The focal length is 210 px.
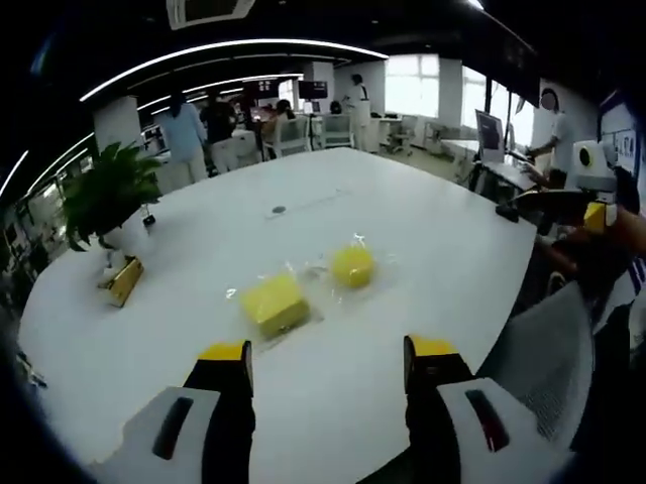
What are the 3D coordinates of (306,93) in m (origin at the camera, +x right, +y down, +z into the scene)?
(-0.366, -2.599, 3.066)

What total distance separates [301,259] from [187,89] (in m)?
6.273

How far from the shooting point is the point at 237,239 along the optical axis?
49.9cm

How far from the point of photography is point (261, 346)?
27.7cm

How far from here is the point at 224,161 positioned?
254.7 centimetres

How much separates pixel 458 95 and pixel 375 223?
5014mm

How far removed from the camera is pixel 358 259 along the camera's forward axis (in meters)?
0.375

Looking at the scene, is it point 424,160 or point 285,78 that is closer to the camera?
point 424,160

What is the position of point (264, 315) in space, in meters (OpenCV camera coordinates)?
(-0.087, 0.102, 0.279)

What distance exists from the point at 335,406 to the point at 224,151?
118.08 inches

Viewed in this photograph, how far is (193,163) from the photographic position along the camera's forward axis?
2.105 metres

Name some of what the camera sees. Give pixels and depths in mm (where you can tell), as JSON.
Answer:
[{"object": "white table", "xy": [333, 192], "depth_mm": 702}, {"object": "square block", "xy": [275, 303], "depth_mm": 295}, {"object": "potted plant", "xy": [106, 192]}, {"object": "round block", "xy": [353, 266], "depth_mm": 359}]

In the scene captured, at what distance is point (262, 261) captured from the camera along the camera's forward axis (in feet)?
1.408

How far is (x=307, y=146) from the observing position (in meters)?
2.729

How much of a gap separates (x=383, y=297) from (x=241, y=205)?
531 mm

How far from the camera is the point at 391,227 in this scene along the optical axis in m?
0.517

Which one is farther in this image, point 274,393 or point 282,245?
point 282,245

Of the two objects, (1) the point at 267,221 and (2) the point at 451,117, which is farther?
(2) the point at 451,117
